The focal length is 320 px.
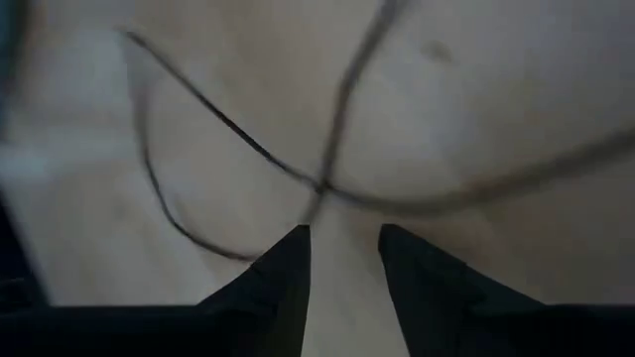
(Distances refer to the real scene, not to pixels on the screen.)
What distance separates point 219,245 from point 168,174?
50 millimetres

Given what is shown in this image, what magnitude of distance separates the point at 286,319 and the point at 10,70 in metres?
0.339

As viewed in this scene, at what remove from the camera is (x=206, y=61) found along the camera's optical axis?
0.143 m

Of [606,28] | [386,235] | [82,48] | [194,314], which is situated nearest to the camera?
[194,314]

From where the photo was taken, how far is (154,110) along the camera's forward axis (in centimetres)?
17.0

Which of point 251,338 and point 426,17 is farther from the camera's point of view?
point 426,17

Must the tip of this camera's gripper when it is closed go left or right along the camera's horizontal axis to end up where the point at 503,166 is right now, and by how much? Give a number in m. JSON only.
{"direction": "right", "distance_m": 0.040}

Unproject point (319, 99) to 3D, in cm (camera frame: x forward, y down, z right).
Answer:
(11.6, -2.9, 0.0)

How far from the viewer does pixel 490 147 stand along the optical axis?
8.9 cm

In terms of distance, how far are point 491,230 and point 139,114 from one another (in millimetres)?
180

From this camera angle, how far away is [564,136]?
0.080 meters

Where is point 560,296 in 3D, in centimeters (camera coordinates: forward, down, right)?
(8.6, 3.2, 6.5)

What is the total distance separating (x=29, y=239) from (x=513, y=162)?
0.419 meters

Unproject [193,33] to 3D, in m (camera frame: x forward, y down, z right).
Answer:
(0.144, -0.066, -0.057)

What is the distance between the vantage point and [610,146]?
7.6cm

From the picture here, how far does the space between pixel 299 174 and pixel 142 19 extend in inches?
4.71

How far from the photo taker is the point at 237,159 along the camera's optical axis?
14.3 centimetres

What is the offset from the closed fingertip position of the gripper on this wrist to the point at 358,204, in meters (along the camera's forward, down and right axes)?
(0.005, -0.010, 0.003)

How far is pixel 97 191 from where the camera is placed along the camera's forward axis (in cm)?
22.3

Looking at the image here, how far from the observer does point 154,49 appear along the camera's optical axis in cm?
16.1

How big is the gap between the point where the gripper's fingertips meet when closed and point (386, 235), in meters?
0.012

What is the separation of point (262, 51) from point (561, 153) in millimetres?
104

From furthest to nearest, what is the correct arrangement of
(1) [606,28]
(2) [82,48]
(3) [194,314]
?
(2) [82,48]
(1) [606,28]
(3) [194,314]

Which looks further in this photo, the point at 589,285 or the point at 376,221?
the point at 376,221

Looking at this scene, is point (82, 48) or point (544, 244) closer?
point (544, 244)

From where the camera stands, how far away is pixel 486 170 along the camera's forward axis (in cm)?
9.1

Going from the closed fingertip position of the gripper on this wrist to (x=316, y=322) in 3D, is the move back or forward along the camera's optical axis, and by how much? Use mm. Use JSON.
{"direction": "forward", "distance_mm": 26}
